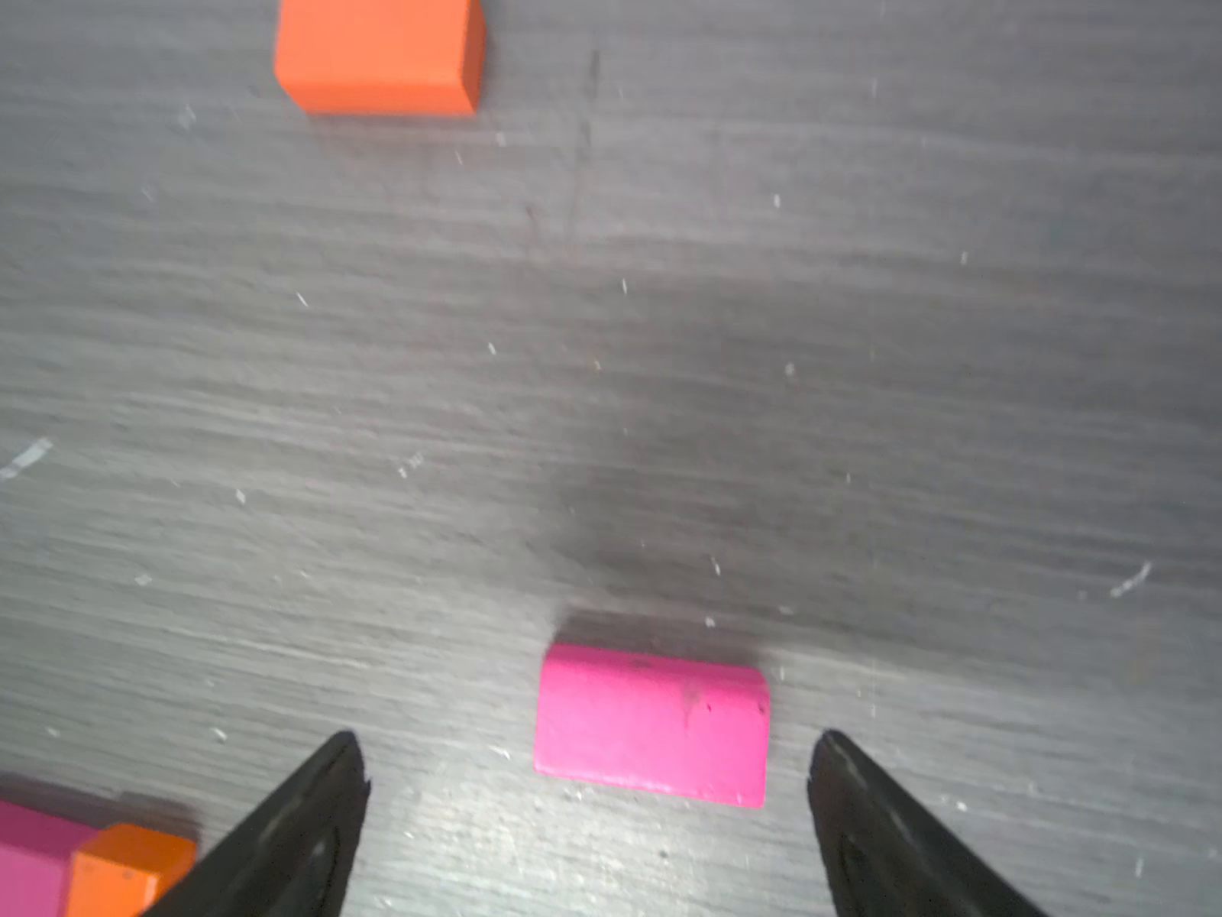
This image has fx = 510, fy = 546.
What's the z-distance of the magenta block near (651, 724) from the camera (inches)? 5.2
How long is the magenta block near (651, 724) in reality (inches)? 2.3
